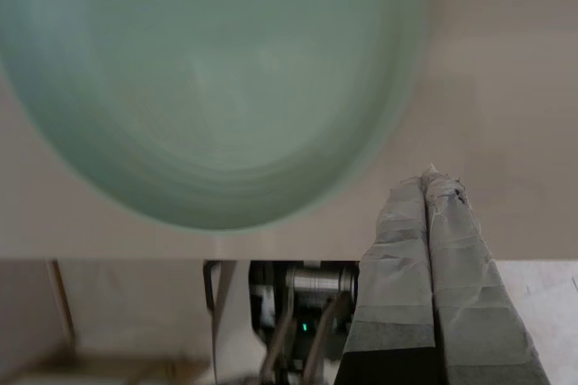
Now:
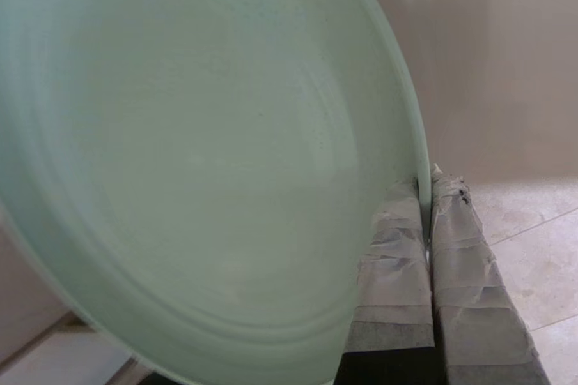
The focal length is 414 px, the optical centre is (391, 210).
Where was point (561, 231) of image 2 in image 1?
[546, 304]
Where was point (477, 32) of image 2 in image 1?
[477, 149]
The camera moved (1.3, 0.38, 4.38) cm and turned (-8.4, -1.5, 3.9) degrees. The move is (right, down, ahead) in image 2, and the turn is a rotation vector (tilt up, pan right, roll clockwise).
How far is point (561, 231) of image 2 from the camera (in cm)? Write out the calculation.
Match in image 1: (546, 304)
Lens distortion: small
Without the rotation = (546, 304) rotated by (8.4, 1.5, -3.9) degrees = (559, 232)
Shift in x = 559 - 561 = -2 px, too small to triangulate
Depth by eye ≈ 113.7 cm
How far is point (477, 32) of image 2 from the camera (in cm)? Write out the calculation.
Match in image 1: (477, 149)
Lens distortion: small
Without the rotation = (477, 149) rotated by (8.4, 1.5, -3.9) degrees = (485, 78)
Shift in y = 78 - 32 = 46 px
Pixels from centre = 78 - 210 = -132 px
Depth = (focal length × move down - pixels from centre × move ahead) / shift = (414 × 0.38 - (-132) × 4.38) / 46 = (157.32 - (-578.16)) / 46 = 735.48 / 46 = 16.0 cm
